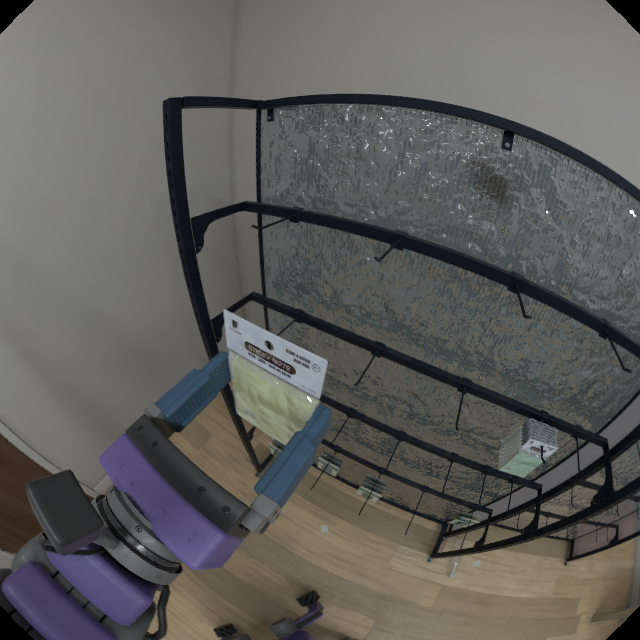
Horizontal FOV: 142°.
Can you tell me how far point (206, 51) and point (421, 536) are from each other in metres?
2.512

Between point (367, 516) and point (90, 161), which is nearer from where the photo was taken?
point (90, 161)

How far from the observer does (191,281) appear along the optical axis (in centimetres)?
46.9

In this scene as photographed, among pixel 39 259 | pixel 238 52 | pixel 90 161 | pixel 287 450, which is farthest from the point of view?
pixel 238 52

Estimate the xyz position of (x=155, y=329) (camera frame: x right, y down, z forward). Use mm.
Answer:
(-792, 46, 1071)

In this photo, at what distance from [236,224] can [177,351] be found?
0.758 m

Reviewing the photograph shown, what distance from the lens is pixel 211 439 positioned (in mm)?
1327

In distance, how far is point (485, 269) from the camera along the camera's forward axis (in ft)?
1.071

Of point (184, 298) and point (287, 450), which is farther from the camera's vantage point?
point (184, 298)

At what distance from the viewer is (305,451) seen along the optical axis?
0.143 m

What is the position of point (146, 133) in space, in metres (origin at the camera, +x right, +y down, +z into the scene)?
(-0.662, -0.711, 0.644)

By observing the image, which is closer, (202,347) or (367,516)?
(367,516)

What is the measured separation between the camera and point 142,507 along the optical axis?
0.090 m

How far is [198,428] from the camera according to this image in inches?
53.95

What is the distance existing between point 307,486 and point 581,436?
4.042 ft

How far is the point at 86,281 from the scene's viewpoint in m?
0.685

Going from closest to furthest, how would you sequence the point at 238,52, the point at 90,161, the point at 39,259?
1. the point at 39,259
2. the point at 90,161
3. the point at 238,52

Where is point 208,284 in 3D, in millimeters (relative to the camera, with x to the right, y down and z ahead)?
(-598, -191, 1291)

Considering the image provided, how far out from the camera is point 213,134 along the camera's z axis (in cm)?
90.4

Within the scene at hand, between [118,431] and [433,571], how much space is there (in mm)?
1766

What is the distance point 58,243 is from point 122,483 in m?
0.964

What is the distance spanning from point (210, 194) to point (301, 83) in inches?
25.95

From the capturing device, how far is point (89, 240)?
643mm
